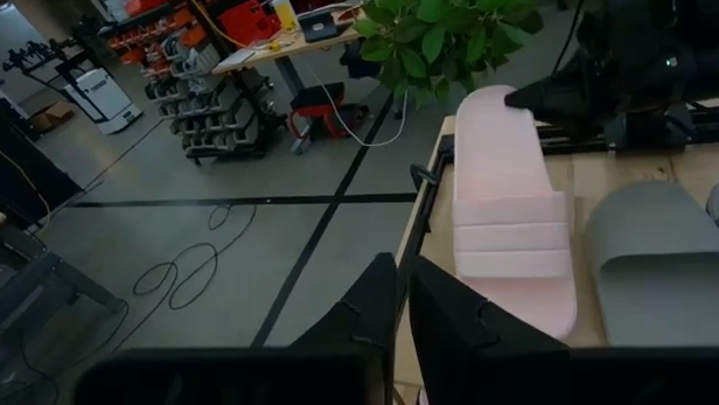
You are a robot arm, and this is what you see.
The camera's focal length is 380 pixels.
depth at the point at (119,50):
3.153 meters.
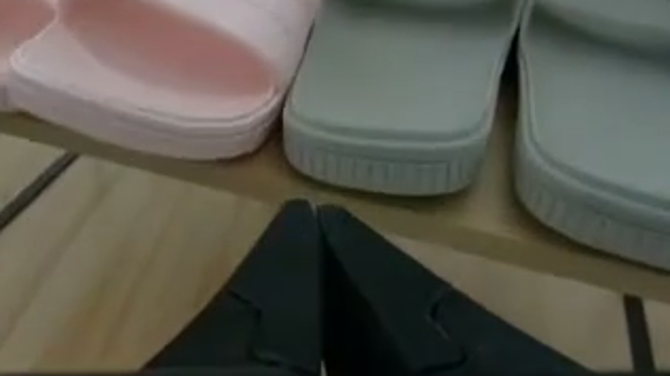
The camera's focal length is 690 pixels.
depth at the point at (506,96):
0.319 meters.
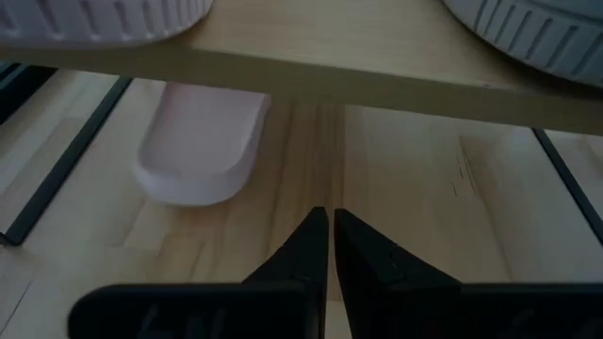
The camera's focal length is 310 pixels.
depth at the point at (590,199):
0.259 meters.
